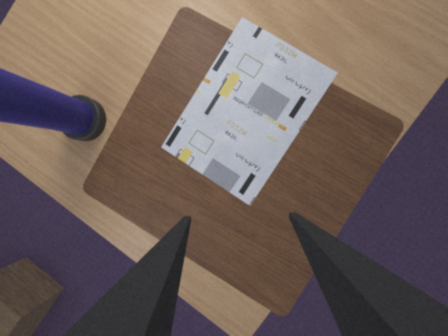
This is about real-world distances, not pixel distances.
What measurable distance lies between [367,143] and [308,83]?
0.514 feet

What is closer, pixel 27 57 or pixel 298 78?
pixel 298 78

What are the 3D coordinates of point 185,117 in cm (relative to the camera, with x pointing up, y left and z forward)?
(10.0, 7.5, 35.1)

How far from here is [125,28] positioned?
361 mm

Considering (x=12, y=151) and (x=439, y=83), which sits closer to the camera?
(x=439, y=83)

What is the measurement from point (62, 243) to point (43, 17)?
1.498m

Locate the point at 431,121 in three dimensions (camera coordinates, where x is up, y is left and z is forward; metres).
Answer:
(0.290, -1.299, 1.108)

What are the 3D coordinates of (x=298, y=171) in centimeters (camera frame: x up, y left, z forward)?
(-0.7, -13.9, 33.6)

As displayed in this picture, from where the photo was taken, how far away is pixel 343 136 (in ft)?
1.080

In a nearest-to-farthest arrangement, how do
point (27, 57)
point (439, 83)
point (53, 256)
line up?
point (439, 83), point (27, 57), point (53, 256)

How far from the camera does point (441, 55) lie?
317 mm

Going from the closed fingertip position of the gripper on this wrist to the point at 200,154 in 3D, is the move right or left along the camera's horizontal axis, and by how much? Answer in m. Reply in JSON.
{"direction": "left", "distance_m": 0.056}

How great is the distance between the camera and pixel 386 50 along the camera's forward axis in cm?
32.3

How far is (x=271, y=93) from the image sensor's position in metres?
0.339

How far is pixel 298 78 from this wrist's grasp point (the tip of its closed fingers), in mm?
324

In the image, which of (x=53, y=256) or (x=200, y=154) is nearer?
(x=200, y=154)

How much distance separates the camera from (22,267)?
4.107 feet

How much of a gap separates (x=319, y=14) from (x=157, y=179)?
0.441 meters

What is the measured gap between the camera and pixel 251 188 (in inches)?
13.47

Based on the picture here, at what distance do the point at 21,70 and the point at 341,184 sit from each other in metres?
0.693

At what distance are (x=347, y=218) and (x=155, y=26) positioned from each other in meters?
0.526

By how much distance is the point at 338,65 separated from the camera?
330 millimetres

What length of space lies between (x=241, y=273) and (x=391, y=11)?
55.9 cm

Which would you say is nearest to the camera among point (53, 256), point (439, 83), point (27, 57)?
point (439, 83)

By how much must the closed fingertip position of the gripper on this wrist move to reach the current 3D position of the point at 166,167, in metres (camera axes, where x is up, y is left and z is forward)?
(0.032, 0.126, 0.241)

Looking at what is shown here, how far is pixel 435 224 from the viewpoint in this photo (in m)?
1.109

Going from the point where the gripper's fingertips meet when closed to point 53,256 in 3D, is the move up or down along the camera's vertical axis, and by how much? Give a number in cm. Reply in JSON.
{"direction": "down", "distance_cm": 61.9}
